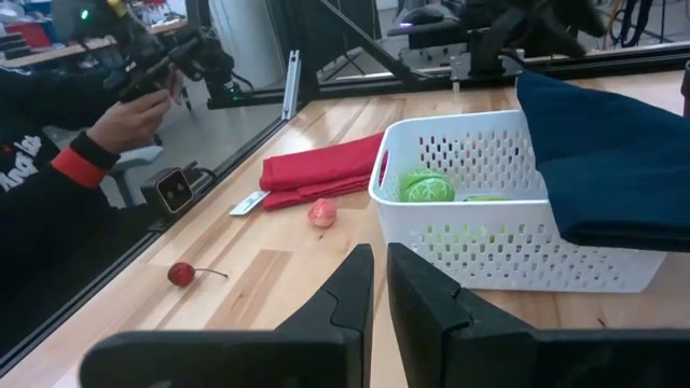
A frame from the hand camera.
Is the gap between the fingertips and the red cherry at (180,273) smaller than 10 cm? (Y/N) N
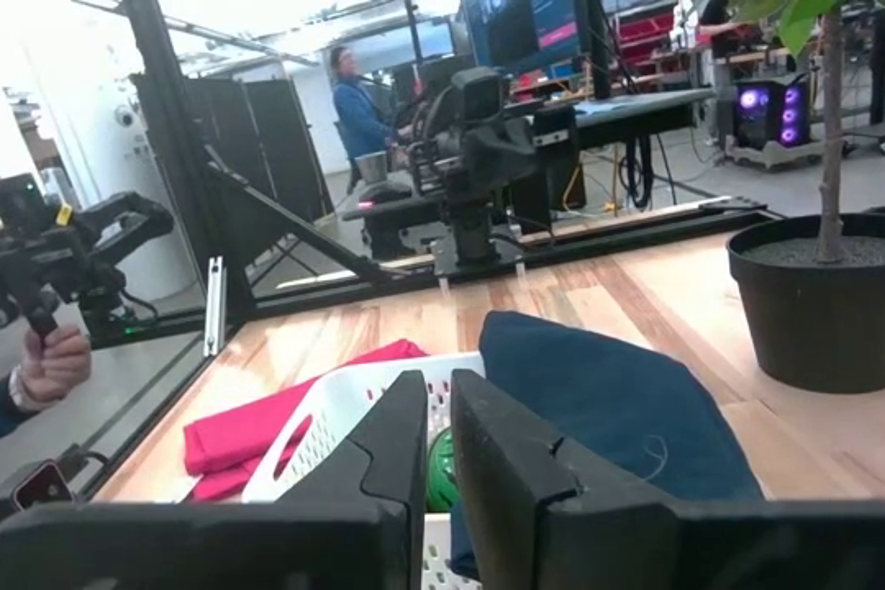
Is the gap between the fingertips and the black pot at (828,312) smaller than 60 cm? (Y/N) Y
